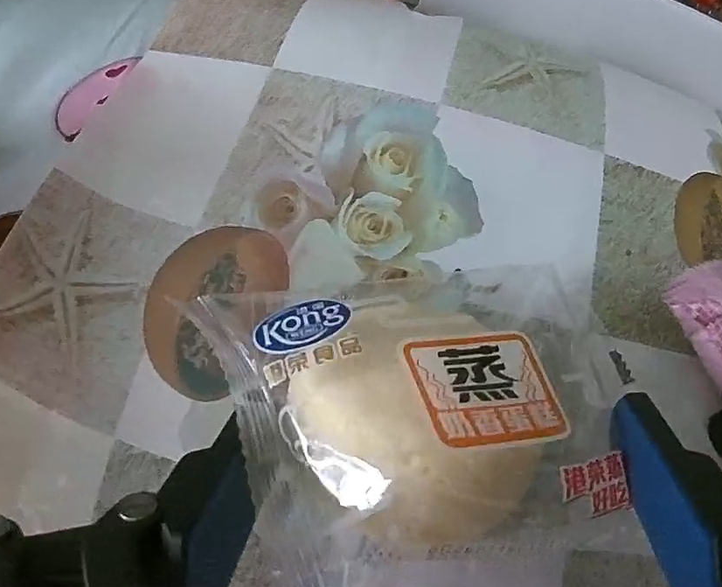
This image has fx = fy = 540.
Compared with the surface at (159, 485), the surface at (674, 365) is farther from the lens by 23 mm.
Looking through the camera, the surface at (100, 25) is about 206 mm away.
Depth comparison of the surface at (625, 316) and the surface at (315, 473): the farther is the surface at (625, 316).
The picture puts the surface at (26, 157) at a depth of 170 mm.
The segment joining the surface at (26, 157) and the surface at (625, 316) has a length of 220 mm.
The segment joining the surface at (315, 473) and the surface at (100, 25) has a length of 219 mm.
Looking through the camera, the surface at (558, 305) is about 156 mm away.
